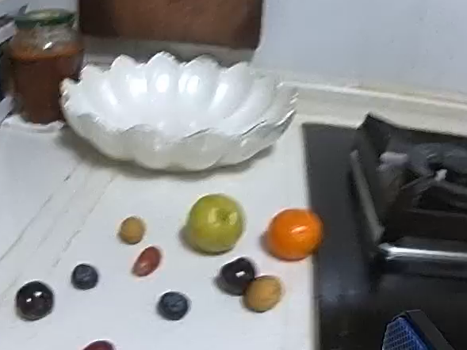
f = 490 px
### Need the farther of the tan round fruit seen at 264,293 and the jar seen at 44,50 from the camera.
the jar

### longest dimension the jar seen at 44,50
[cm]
15.0 cm

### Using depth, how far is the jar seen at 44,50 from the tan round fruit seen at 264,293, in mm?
421 mm

